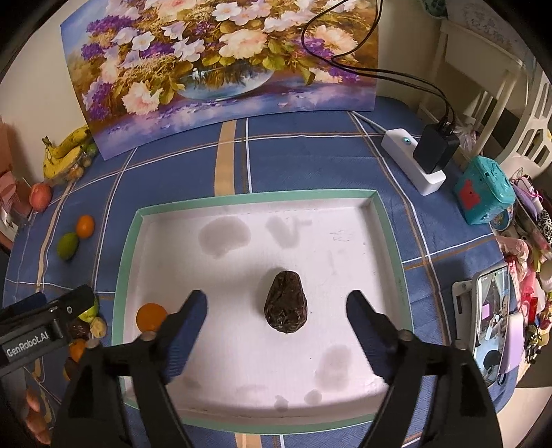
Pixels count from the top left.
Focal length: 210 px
**Question:** In a horizontally flipped copy of this photo, which side would the dark wrinkled fruit @ (x=286, y=313) be on compared with the orange @ (x=150, y=316), right or left?
A) right
B) left
**Answer:** B

**Question:** Of the left or right border of the picture, which does the orange @ (x=150, y=316) sit nearer to?
A) left
B) right
**Answer:** A

